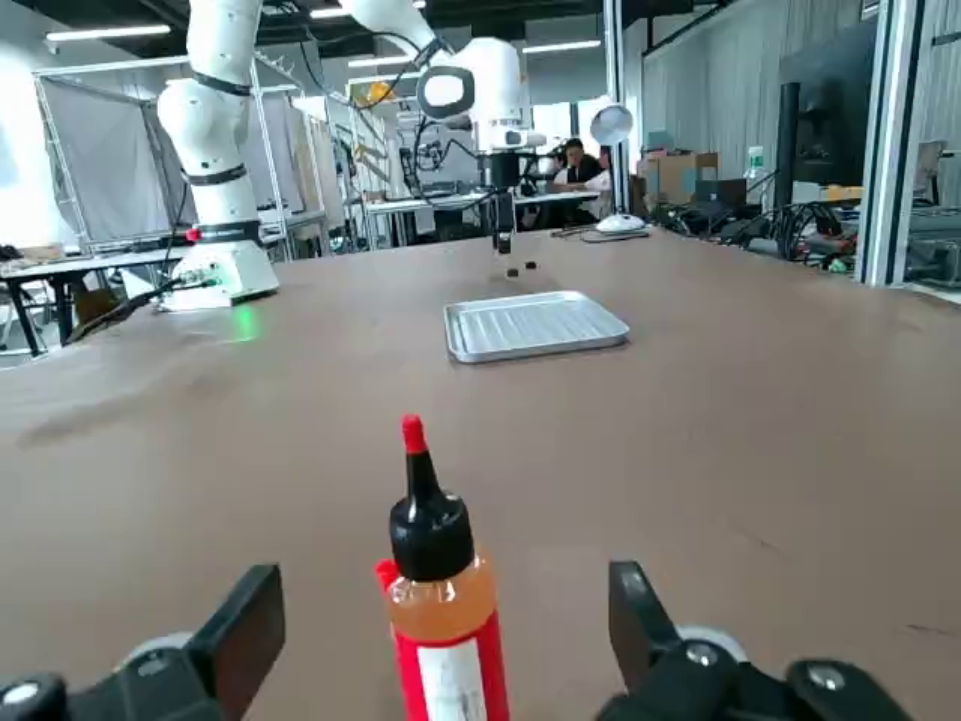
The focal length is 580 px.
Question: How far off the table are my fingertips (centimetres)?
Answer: The tool tip's height over the table is 9.1cm.

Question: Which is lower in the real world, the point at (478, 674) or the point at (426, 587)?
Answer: The one that's lower is the point at (478, 674).

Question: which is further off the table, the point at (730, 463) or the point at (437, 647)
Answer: Of the point at (730, 463) and the point at (437, 647), the point at (437, 647) is higher.

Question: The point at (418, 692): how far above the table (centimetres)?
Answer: The point at (418, 692) is 5.1cm above the table.

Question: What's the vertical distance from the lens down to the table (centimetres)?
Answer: The camera is 18.9cm above the table.

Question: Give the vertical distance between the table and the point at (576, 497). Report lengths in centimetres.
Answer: Relative to the table, the height of the point at (576, 497) is 0.0cm.

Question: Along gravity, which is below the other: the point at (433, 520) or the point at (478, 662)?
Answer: Of the point at (433, 520) and the point at (478, 662), the point at (478, 662) is lower.

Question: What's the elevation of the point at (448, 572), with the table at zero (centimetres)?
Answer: Relative to the table, the height of the point at (448, 572) is 8.9cm.

